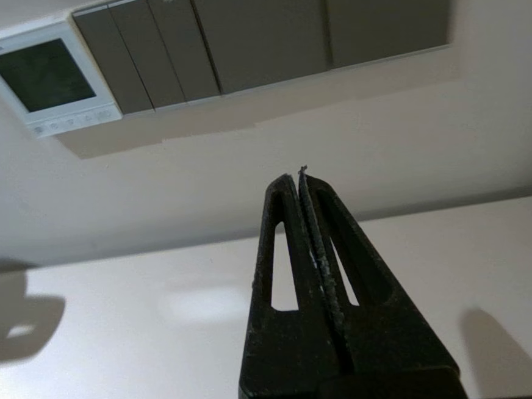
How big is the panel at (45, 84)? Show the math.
True size ≈ 8.7 cm
Opposite edges: (16, 29), (69, 130)
Size in the image = sqrt((69 - 16)^2 + (130 - 29)^2) = 114 px
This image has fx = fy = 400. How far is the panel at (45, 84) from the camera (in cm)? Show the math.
Depth = focal length * true size / size in the image = 400 * 8.7 / 114 = 30.5 cm
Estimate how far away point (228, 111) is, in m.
0.346
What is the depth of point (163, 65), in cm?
29.9
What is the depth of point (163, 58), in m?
0.295
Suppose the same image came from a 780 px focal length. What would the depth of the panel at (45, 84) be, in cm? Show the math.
Depth = focal length * true size / size in the image = 780 * 8.7 / 114 = 59.5 cm
